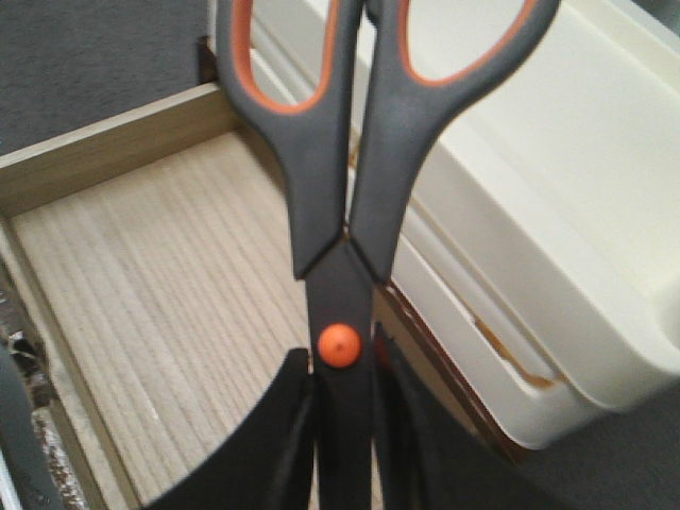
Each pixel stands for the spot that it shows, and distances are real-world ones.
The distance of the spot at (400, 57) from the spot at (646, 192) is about 0.26 metres.
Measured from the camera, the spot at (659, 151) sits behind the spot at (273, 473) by 0.25 metres.
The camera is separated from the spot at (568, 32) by 0.37 metres.
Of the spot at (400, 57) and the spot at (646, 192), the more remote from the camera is the spot at (646, 192).
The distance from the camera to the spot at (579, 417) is 0.24 metres.
